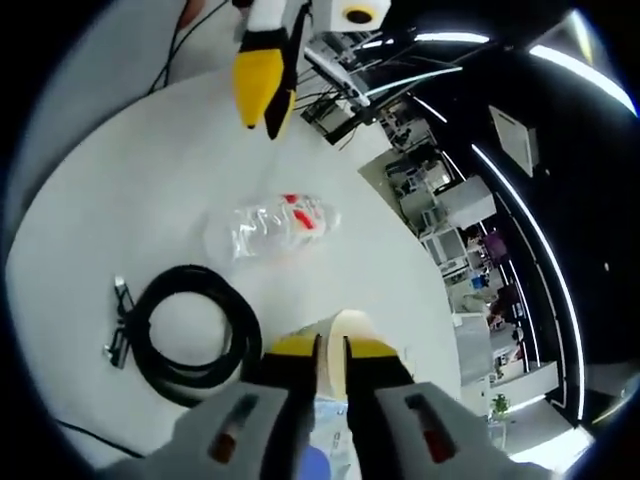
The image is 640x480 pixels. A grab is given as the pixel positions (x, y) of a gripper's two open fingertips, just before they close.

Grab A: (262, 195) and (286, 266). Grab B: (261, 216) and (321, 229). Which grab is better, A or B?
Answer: A

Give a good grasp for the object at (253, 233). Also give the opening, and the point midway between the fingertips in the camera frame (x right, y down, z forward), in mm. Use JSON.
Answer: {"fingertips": [[262, 197], [286, 263]], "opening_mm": 74, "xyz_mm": [-55, -14, 203]}

